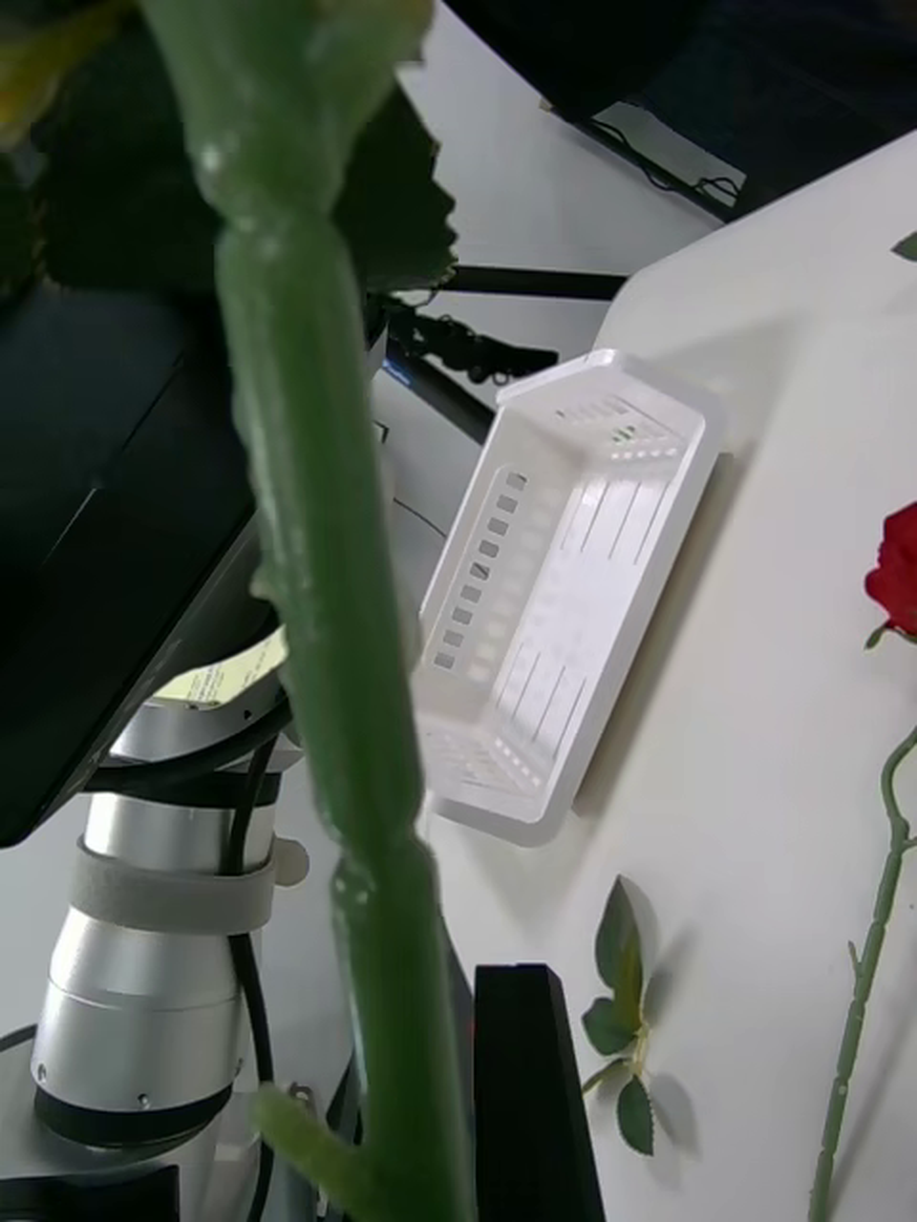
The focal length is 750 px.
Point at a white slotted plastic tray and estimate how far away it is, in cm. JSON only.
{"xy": [577, 506], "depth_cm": 75.6}
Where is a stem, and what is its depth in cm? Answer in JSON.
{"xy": [868, 965], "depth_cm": 32.6}
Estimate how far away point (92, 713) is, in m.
0.10
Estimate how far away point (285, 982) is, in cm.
249.9
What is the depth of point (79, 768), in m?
0.10
